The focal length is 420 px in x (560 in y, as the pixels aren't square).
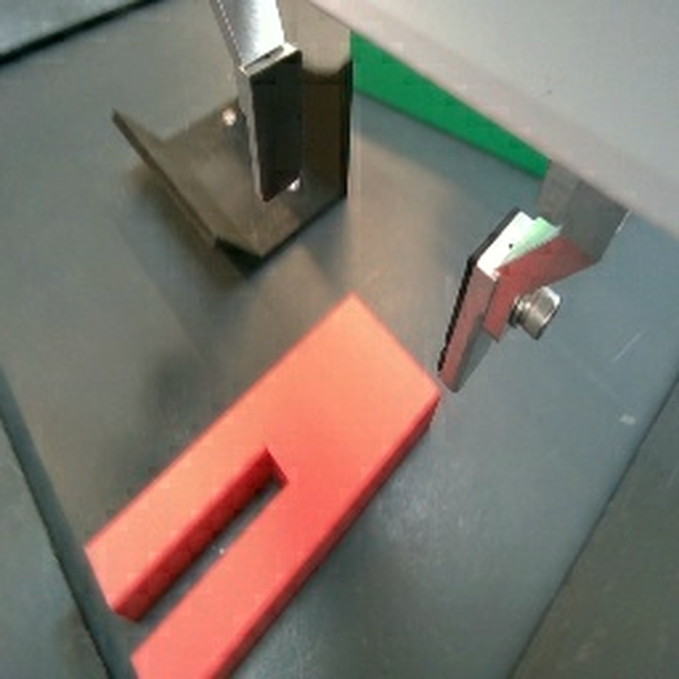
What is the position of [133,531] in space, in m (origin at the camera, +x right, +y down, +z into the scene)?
(-0.081, 0.058, 0.169)

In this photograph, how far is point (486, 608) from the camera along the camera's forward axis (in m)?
0.182

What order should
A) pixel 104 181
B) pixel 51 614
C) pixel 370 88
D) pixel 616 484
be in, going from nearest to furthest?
pixel 51 614 → pixel 616 484 → pixel 104 181 → pixel 370 88

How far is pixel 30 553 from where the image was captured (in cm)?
17.1

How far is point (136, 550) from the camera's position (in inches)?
6.53

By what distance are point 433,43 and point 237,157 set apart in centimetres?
25.5

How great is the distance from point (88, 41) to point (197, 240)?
23.7cm

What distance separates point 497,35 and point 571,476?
0.196 m

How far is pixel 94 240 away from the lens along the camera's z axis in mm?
273

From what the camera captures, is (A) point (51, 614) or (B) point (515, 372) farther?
(B) point (515, 372)

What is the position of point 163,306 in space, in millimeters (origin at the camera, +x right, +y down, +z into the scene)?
(-102, -16, 251)

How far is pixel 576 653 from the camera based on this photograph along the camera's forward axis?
0.157 metres

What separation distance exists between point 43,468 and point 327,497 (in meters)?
0.145

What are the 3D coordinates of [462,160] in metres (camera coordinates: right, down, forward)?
(0.101, -0.105, 0.317)

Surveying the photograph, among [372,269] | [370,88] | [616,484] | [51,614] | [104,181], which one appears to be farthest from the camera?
[370,88]

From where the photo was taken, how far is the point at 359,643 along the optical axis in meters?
0.175

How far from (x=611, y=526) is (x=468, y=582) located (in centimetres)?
6.8

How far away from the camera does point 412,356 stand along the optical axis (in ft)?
0.783

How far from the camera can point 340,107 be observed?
252 mm

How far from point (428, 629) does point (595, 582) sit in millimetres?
71

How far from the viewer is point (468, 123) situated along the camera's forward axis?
0.316 metres

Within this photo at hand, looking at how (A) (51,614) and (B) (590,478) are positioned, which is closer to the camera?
(A) (51,614)
